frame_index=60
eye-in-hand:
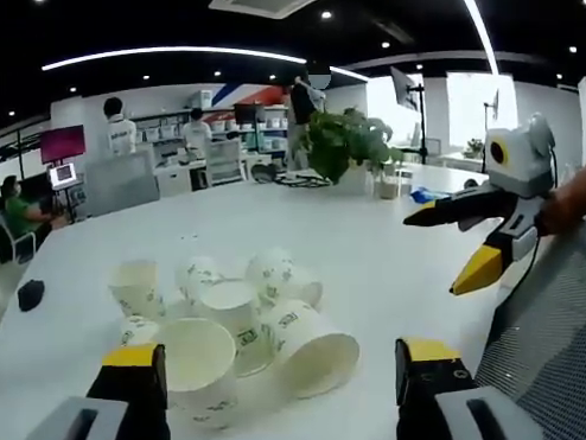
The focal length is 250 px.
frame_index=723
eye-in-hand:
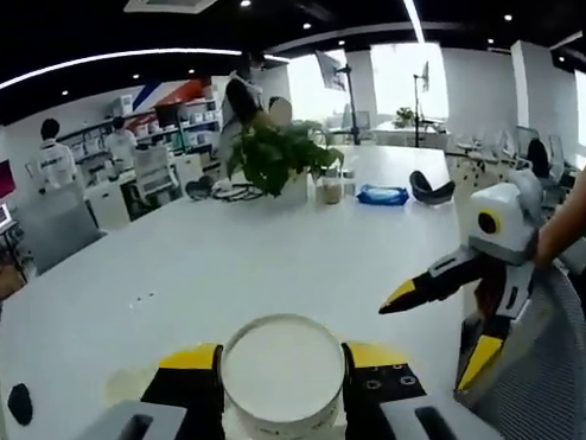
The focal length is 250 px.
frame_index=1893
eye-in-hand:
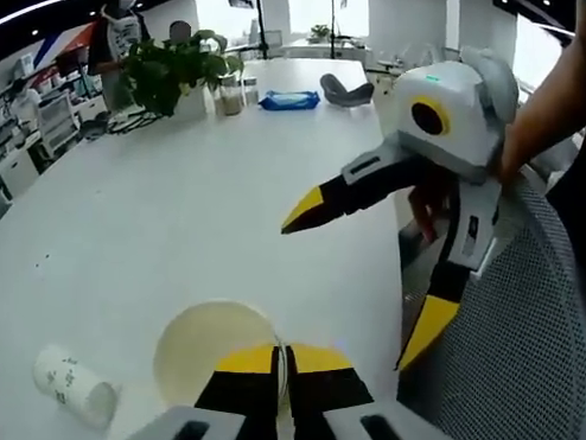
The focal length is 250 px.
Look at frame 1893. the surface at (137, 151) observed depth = 23 inches
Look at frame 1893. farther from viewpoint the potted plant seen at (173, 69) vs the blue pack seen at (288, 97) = the blue pack
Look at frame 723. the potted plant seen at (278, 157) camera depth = 29 inches
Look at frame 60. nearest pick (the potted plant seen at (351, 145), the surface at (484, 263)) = the surface at (484, 263)
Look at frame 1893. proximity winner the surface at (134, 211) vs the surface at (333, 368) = the surface at (333, 368)
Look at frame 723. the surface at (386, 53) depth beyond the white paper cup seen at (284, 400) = 174 inches
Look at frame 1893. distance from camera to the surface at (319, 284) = 11 inches
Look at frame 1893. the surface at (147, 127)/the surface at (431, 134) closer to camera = the surface at (431, 134)
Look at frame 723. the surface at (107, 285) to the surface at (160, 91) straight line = 237 inches
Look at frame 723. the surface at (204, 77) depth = 221 inches
